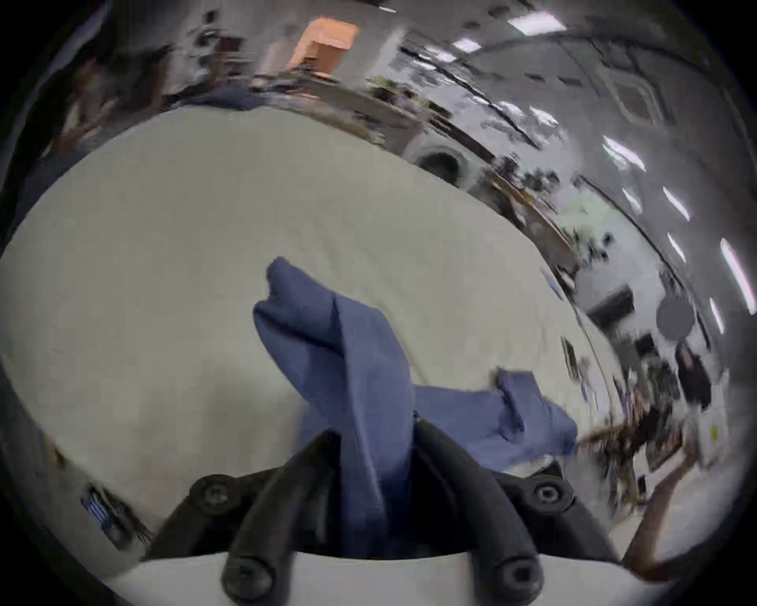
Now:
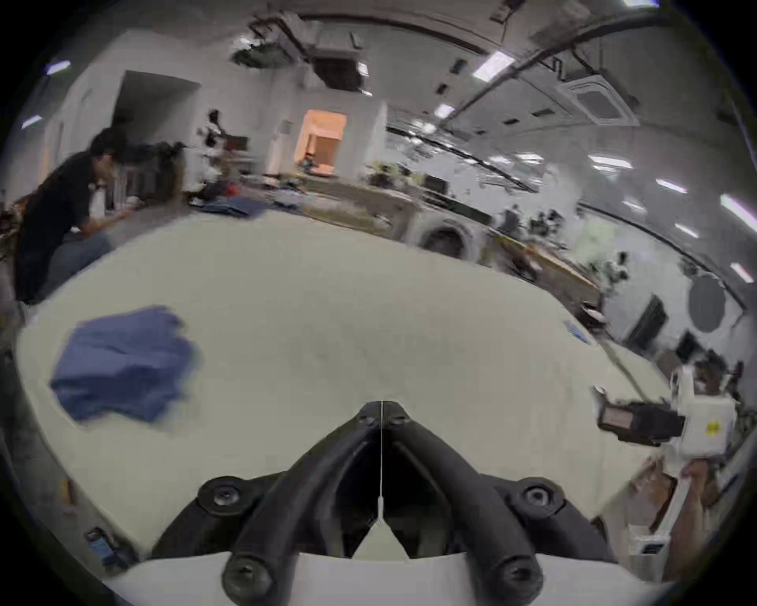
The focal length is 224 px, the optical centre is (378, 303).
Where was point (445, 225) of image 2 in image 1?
[445, 152]
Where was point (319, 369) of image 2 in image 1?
[319, 261]
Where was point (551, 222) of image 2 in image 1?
[546, 180]
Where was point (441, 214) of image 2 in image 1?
[445, 140]
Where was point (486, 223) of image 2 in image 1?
[487, 161]
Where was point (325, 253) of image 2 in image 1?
[324, 151]
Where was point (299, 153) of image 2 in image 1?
[297, 57]
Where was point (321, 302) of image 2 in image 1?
[320, 196]
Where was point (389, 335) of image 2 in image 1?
[388, 239]
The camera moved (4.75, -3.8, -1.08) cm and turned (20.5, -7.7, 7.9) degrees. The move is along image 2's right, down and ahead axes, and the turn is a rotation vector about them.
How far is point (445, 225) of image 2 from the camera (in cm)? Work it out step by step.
Same point in image 1: (445, 152)
Lens distortion: too large to triangulate
Estimated depth ≈ 149.9 cm
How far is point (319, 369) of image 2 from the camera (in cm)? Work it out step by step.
Same point in image 1: (319, 261)
Lens distortion: small
Without the rotation = (319, 261) rotated by (-20.5, 7.7, -7.9) degrees = (351, 348)
Disparity in x = 351 − 319 = 32 px
Pixels from centre = 351 − 378 = -27 px
Depth = (focal length × move right − pixels from centre × move ahead) ÷ disparity = (224 × 4.75 − (-27) × (-1.08)) ÷ 32 = (1064 − 29.16) ÷ 32 = 1034.84 ÷ 32 = 32.3 cm
